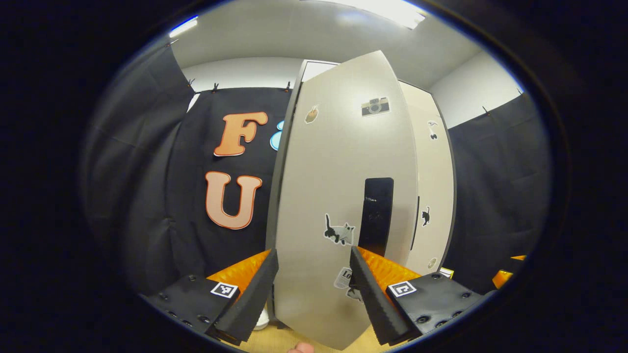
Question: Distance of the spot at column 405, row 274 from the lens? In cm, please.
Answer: about 8.0 cm

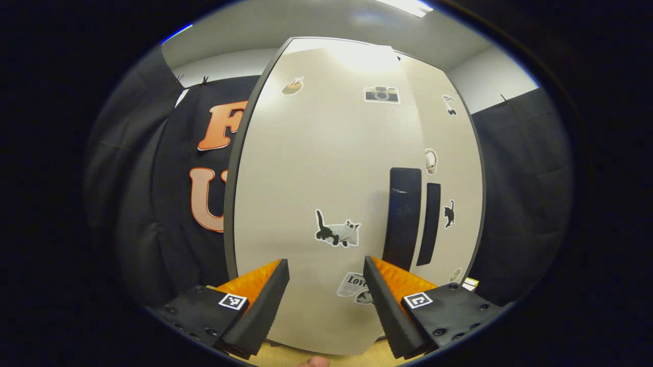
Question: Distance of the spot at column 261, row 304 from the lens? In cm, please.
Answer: about 6.7 cm

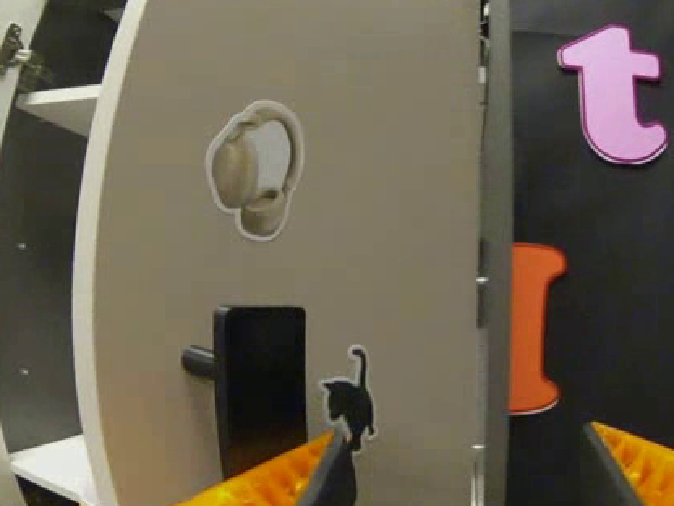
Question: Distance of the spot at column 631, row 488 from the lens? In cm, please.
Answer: about 9.9 cm

